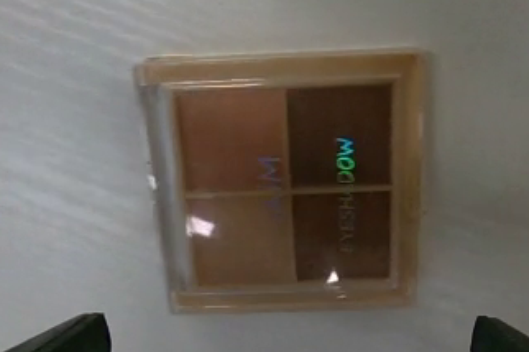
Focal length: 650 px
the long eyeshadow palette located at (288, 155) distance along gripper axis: 4.2 cm
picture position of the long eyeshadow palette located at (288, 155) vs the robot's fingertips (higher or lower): higher
